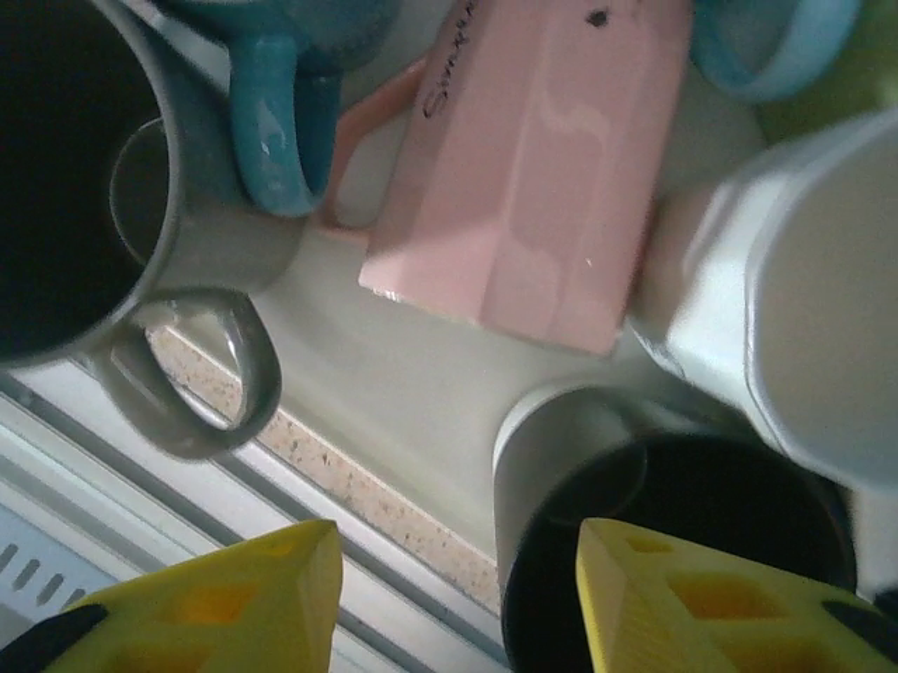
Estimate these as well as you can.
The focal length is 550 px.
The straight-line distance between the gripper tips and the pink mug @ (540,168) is 8.8 cm.
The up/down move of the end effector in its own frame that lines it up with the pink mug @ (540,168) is 5.1 cm up.
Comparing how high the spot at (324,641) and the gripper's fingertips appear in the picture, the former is lower.
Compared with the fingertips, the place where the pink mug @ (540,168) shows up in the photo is higher.
